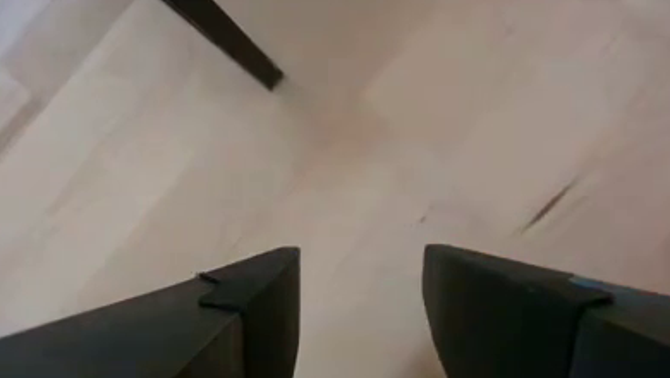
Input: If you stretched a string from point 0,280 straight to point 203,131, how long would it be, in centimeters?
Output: 14.1 cm.
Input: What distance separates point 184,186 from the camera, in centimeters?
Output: 28.4 cm.
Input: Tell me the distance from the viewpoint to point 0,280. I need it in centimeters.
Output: 29.5 cm.
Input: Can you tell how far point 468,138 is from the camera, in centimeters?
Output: 25.7 cm.
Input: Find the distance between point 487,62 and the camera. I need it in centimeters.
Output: 26.2 cm.
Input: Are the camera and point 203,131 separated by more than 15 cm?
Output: Yep.
